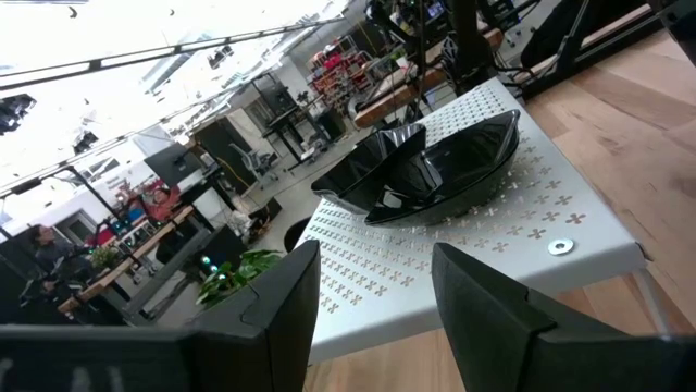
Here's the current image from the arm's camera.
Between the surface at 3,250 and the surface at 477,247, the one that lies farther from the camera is the surface at 3,250.
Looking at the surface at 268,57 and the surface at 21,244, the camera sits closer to the surface at 21,244.
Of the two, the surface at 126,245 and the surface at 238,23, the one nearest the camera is the surface at 126,245.
